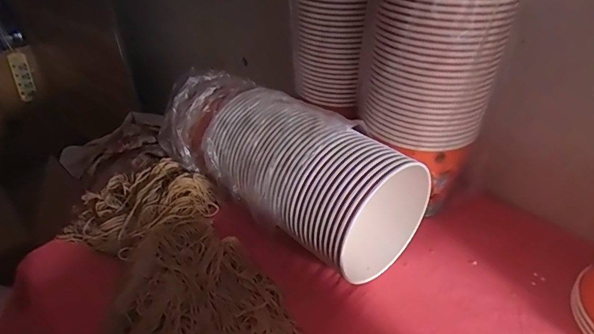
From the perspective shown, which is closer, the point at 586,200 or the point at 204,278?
the point at 204,278

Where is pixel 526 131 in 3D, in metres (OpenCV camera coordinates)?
(0.341, -0.053, 0.608)

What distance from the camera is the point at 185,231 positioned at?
52.9 cm

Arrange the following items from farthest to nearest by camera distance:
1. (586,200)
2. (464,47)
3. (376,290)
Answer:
(586,200)
(376,290)
(464,47)

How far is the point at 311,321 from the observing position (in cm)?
47.9

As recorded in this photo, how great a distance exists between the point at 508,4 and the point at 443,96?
0.113 meters

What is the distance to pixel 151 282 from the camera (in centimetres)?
46.1

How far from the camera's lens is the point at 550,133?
0.605 metres

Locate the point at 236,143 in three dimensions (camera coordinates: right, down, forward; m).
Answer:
(-0.083, -0.032, 0.562)

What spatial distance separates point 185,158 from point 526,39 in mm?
517

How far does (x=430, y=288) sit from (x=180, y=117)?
0.439m

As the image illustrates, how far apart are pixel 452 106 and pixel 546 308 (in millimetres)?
264

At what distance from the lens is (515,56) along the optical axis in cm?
57.5

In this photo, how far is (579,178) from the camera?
23.81 inches

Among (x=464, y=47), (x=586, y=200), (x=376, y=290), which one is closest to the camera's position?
(x=464, y=47)

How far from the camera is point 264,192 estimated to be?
0.508 meters

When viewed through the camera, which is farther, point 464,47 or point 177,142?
point 177,142

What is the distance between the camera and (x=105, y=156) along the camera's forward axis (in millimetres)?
1152

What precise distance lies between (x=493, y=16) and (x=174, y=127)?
46.7 cm

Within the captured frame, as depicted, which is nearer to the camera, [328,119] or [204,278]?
[204,278]

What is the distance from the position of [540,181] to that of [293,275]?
1.312 feet

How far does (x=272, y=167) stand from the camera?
1.672ft

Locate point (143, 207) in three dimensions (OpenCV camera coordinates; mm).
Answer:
(-212, 55, 566)
